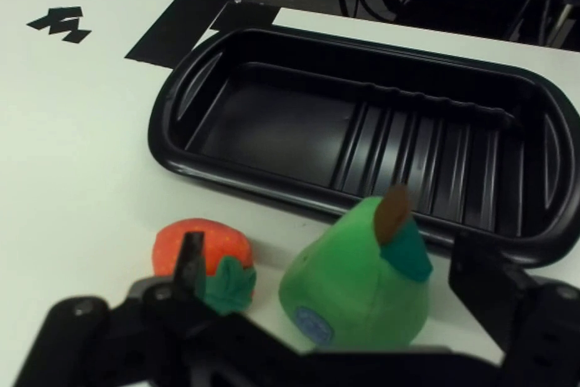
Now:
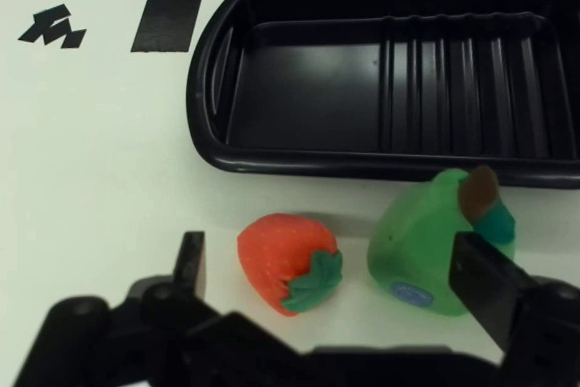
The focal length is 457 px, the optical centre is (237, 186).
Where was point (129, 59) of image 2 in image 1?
[120, 63]
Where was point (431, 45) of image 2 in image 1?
[403, 116]
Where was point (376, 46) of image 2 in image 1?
[352, 105]
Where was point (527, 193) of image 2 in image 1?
hidden
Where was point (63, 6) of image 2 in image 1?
[78, 8]
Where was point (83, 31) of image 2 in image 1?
[88, 31]
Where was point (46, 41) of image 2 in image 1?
[51, 32]
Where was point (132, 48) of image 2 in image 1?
[127, 56]
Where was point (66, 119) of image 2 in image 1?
[40, 98]
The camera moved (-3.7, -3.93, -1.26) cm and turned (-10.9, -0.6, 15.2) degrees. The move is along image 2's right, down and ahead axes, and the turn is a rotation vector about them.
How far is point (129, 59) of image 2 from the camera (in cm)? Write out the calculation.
Match in image 1: (120, 63)
Lens distortion: small
With the camera's turn undone = (120, 63) rotated by (10.9, 0.6, -15.2) degrees = (76, 3)
Shift in y = 3 - 59 = -56 px
Pixels from centre = 3 - 186 = -183 px
Depth = (focal length · move down - pixels from centre · move ahead) / shift = (457 · (-3.93) - (-183) · (-1.26)) / (-56) = (-1796.01 - 230.58) / (-56) = -2026.59 / (-56) = 36.2 cm
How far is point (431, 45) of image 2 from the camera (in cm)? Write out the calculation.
Match in image 1: (403, 116)
Lens distortion: small
With the camera's turn undone = (403, 116) rotated by (10.9, 0.6, -15.2) degrees = (381, -22)
Shift in y = -22 - 45 = -67 px
Pixels from centre = -22 - 186 = -208 px
Depth = (focal length · move down - pixels from centre · move ahead) / shift = (457 · (-3.93) - (-208) · (-1.26)) / (-67) = (-1796.01 - 262.08) / (-67) = -2058.09 / (-67) = 30.7 cm
